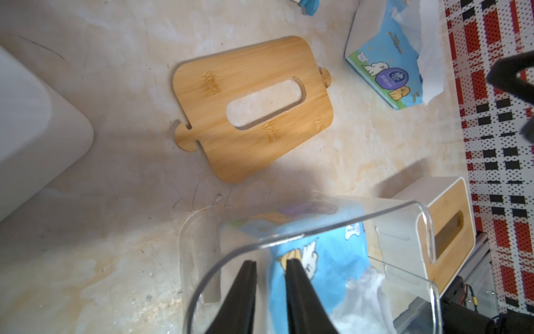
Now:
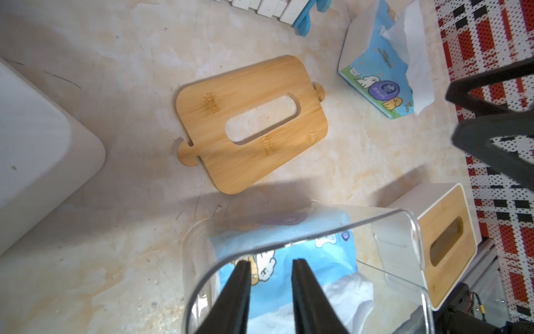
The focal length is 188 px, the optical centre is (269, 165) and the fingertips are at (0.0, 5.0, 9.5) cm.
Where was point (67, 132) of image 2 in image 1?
[47, 106]
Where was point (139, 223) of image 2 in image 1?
[132, 211]
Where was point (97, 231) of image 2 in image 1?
[85, 220]
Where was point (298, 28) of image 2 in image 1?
[304, 7]
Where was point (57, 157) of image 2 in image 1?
[36, 134]
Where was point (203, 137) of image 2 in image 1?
[203, 120]
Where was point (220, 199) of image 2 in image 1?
[220, 188]
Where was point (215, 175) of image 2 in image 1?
[215, 162]
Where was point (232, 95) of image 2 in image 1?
[234, 75]
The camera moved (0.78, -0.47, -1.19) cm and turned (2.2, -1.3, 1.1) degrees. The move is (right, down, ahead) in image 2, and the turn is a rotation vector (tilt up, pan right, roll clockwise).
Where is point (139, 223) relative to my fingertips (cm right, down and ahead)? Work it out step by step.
In image 1: (132, 211)
Lens distortion: small
Corrected for the turn = (132, 211) rotated by (-2.2, 1.3, -1.1) degrees = (138, 220)
Disparity in y = 220 - 223 = -3 px, too small to triangulate
Depth ≈ 15.8 cm
Right of the camera ≈ -11.0 cm
Down from the camera ≈ 4.6 cm
Offset = (right, down, depth) - fingertips = (-11.0, 4.6, 15.8) - (0.0, 5.0, 9.5) = (-11.0, -0.4, 6.3) cm
Between the fingers? no
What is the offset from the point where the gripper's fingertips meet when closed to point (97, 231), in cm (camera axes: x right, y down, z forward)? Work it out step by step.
In image 1: (85, 220)
Lens distortion: small
Corrected for the turn = (85, 220) rotated by (-2.2, 1.3, -1.1) degrees = (92, 230)
Disparity in x = 92 - 97 = -5 px, too small to triangulate
Depth ≈ 14.5 cm
Right of the camera ≈ -13.4 cm
Down from the camera ≈ 4.8 cm
Offset = (right, down, depth) - fingertips = (-13.4, 4.8, 14.5) - (0.0, 5.0, 9.5) = (-13.4, -0.2, 5.0) cm
Between the fingers? no
